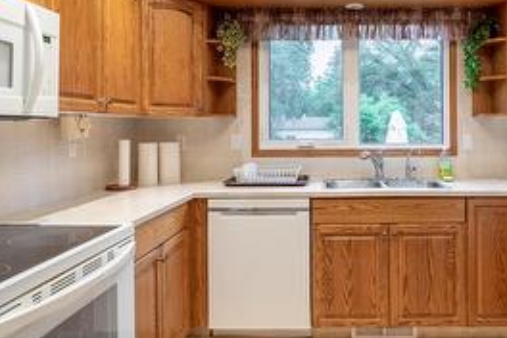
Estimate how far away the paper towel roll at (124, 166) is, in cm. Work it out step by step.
Endpoints: (125, 139), (124, 187)
Actual size: about 30.0 cm
Apparent size = sqrt((125 - 124)^2 + (187 - 139)^2) = 48 px
Focal length: about 490 px
Distance from the camera = focal length * actual size / apparent size = 490 * 30.0 / 48 = 306.2 cm
